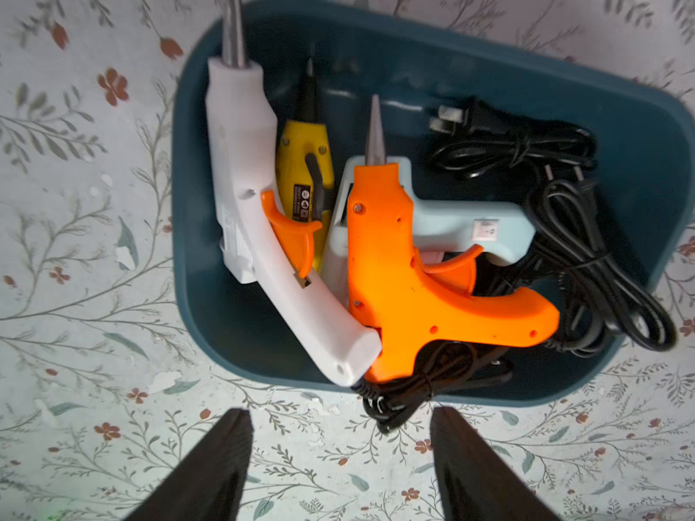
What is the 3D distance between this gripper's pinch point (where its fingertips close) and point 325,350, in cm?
3.7

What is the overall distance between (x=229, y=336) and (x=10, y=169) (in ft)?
0.550

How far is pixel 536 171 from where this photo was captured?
0.162 metres

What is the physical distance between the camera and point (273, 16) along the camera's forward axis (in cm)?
10.9

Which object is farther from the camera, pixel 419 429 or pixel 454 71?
pixel 419 429

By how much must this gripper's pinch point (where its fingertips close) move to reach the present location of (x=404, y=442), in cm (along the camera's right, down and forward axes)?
(4.9, 10.6, 17.0)

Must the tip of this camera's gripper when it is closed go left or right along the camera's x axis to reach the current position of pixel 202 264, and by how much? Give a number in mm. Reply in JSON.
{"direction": "left", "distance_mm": 75}

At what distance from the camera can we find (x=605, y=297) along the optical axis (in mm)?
144

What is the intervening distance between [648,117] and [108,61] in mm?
273

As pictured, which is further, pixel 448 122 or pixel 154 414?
pixel 154 414

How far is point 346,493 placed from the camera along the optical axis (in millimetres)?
288

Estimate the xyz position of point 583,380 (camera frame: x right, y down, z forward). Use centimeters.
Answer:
(13.9, 6.6, 16.8)

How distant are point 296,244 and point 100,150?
5.63 inches

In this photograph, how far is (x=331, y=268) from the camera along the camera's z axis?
152 mm

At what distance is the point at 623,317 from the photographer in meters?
0.142

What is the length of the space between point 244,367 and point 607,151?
227mm

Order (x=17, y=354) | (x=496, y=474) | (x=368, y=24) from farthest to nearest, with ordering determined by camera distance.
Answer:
(x=17, y=354) → (x=368, y=24) → (x=496, y=474)

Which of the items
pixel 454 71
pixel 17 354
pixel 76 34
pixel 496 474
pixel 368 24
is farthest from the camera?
pixel 17 354

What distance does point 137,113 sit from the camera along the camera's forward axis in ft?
0.567

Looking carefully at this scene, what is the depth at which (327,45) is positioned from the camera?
0.128 m

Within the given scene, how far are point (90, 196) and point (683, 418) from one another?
1.694 ft

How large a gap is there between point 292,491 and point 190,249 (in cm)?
25.9

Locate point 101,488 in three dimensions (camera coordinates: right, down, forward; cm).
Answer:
(-22.5, 19.6, 27.5)

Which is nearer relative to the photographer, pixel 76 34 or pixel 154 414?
pixel 76 34

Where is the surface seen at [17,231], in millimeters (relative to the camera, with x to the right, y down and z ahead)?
(-213, -18, 195)

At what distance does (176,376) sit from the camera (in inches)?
9.30

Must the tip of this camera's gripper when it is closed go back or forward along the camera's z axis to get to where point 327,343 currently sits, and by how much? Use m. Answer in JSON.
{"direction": "forward", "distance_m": 0.033}
